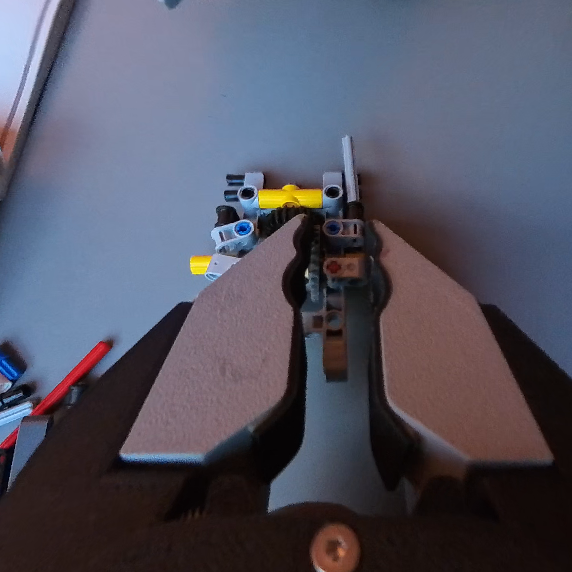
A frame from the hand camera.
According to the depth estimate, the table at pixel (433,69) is 18.8 centimetres from the camera.
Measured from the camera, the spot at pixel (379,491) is 14.6 centimetres away.
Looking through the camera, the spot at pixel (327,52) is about 19.7 centimetres away.
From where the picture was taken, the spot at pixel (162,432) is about 7.2 centimetres away.
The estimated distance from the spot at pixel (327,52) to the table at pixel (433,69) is 5.3 centimetres.
